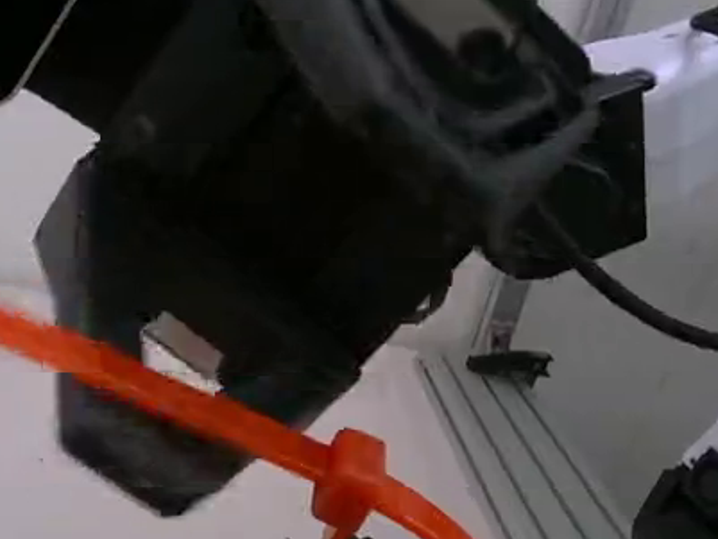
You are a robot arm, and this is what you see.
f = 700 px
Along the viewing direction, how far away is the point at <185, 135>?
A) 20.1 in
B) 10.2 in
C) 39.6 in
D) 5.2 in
D)
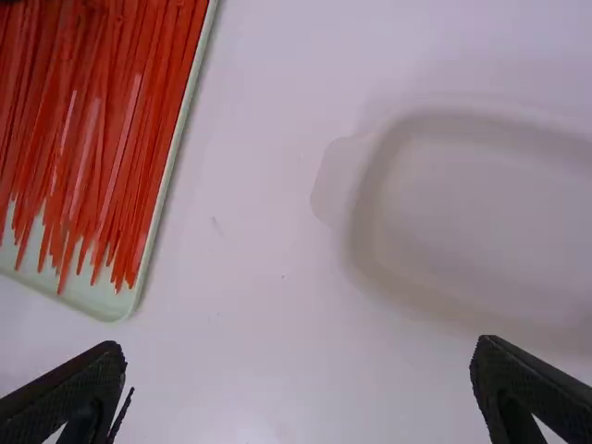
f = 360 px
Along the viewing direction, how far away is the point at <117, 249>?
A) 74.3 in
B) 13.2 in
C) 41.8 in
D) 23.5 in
B)
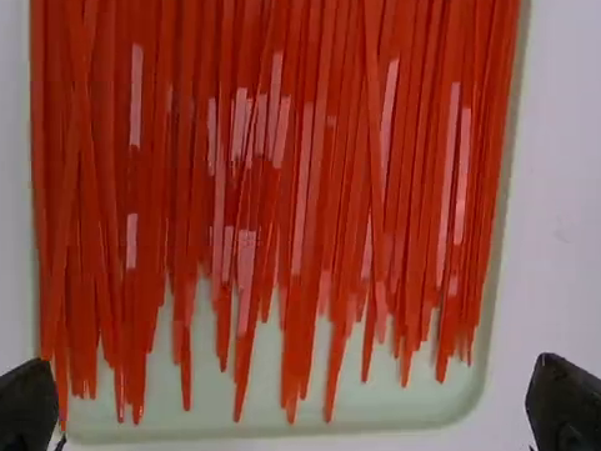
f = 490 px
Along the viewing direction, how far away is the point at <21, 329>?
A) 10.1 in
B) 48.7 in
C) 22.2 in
A)
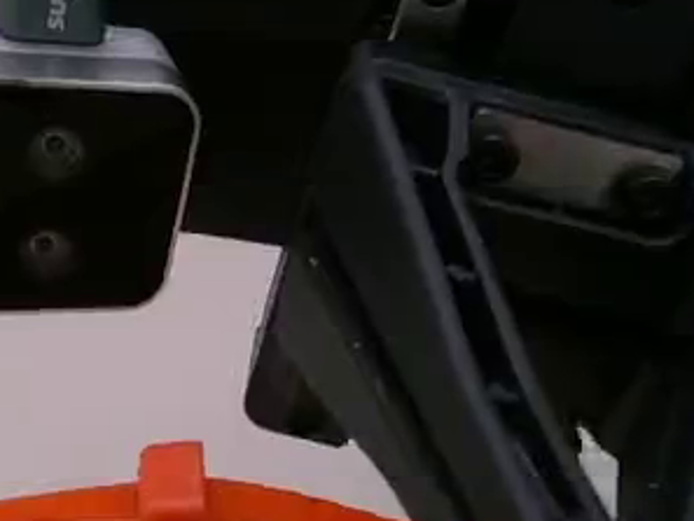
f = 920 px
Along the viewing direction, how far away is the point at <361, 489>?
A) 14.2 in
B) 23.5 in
B)
